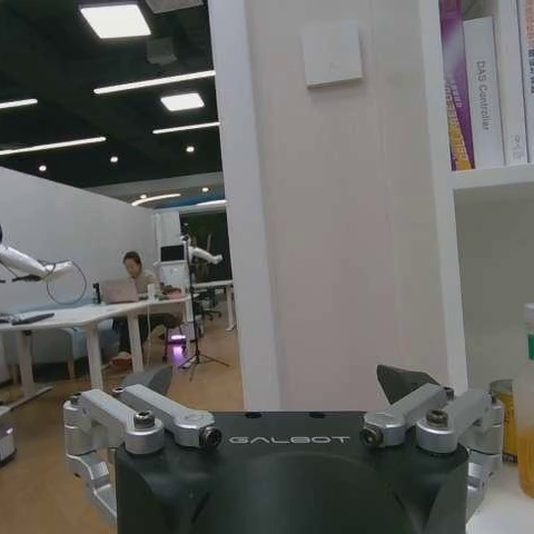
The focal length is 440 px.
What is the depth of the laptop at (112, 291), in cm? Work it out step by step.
True span ≈ 35.1 cm
Opposite edges: (100, 293), (136, 289)
Apparent span = √((136 − 100)² + (293 − 289)²) = 36 px
Distance from the camera = focal length × true span ÷ apparent span = 440 × 35.1 ÷ 36 = 429.0 cm
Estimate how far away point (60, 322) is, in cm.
281.8
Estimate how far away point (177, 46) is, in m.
5.24
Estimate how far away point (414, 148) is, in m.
0.49
